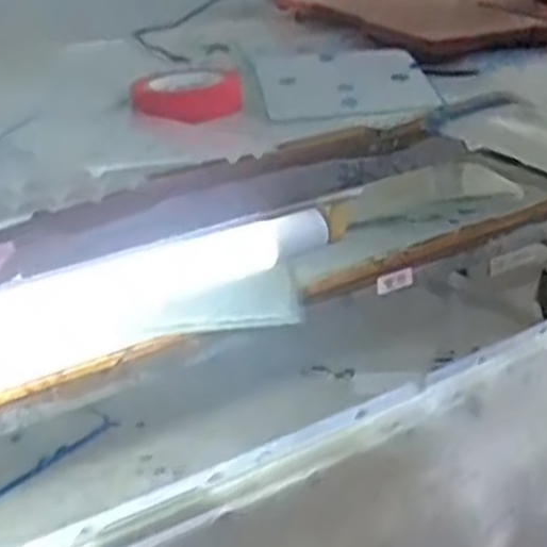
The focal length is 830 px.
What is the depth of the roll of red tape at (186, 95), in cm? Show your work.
Edges: (129, 95), (242, 95)
Physical size ≈ 6.9 cm
Size in the image = 242 - 129 = 113 px
Depth = focal length · physical size / size in the image = 830 · 6.9 / 113 = 50.7 cm
